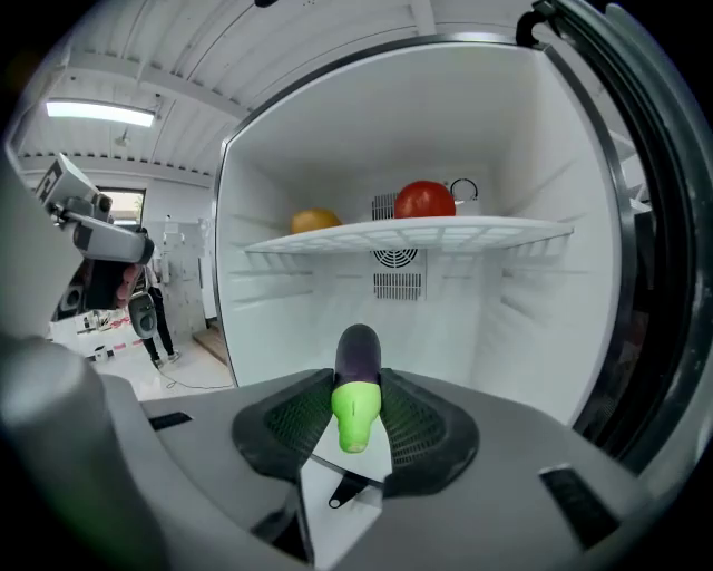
Could you estimate how far the orange fruit located at (316, 222) is from the camera (cm)? Round it. Digits only. -> 23
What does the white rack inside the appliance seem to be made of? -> White plastic
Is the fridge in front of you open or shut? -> Open
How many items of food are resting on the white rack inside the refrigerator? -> There are two items on the rack.
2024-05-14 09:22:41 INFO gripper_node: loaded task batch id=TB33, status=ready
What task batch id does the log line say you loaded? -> The task batch id is TB33.
Could you check which is nearer to the camera, the red fruit located at (423, 199) or the shelf located at (490, 233)? -> shelf
Tell me the distance between the point at (458, 195) and the orange fruit located at (316, 222). I need it in cm. Round it. Digits only. -> 23
i need the depth for the point at (203, 301)
I need it in cm. Round it. Digits only. -> 219
